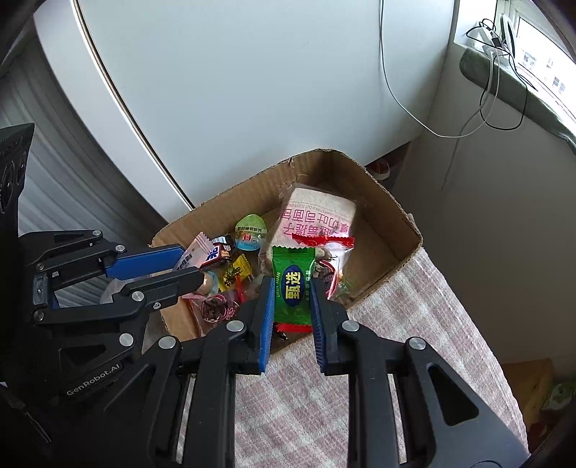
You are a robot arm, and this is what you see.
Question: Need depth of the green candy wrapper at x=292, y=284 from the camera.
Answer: 11.9cm.

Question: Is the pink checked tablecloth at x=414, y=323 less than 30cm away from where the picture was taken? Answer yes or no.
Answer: Yes.

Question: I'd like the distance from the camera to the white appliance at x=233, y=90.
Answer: 20.2cm.

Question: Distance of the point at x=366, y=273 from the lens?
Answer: 23.8cm.

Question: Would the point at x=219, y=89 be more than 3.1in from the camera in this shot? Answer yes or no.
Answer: Yes.

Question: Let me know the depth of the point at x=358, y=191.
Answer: 26.7cm.

